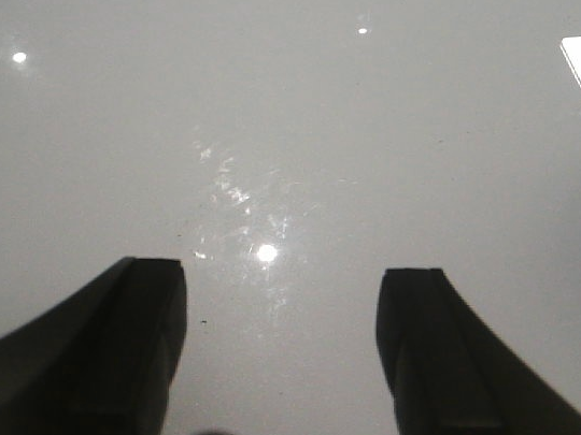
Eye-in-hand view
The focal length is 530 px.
Which is nearer to the camera, would you say: the surface at (80,103) or the surface at (357,212)? Use a full sentence. Answer: In this photo, of the surface at (80,103) and the surface at (357,212), the one closer to the camera is the surface at (357,212).
Say whether the surface at (203,390) sits closer to the lens than the surface at (137,272) does. Answer: no
Estimate the true distance between the surface at (422,188) and the surface at (80,103). In inches, please. Use a full sentence. Answer: From the surface at (422,188) to the surface at (80,103) it is 12.1 inches.
depth of the surface at (495,88)
In inches, please. Tell me briefly. Answer: The surface at (495,88) sits 18.0 inches from the camera.
Give me the range from the camera to the surface at (422,188). In inches, please. Use a full sentence. Answer: The distance between the lens and the surface at (422,188) is 15.8 inches.
How far off is the surface at (203,390) from the surface at (357,212), in inches? Use a full sentence. Answer: The distance separating the surface at (357,212) and the surface at (203,390) is roughly 6.4 inches.
From this vantage point, how far off is the surface at (508,107), in inches? Use a full sentence. Answer: Relative to the camera, the surface at (508,107) sits at a depth of 17.5 inches.
